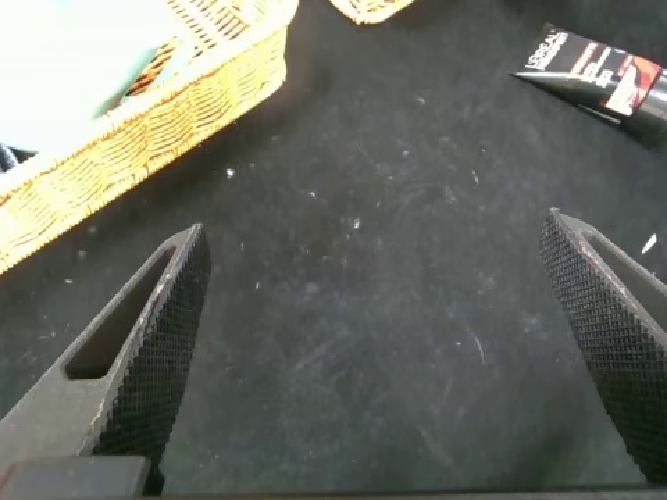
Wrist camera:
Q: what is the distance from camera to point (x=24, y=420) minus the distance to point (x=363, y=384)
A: Approx. -20.4 centimeters
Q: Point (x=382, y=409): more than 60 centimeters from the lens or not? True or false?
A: False
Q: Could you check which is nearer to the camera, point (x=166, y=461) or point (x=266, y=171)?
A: Point (x=166, y=461)
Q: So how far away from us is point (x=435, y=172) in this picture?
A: Approx. 32.4 centimeters
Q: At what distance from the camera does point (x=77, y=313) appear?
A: Approx. 25.7 centimeters
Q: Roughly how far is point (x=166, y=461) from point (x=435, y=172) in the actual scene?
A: Approx. 25.0 centimeters
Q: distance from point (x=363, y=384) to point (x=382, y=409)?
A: Approx. 1.8 centimeters
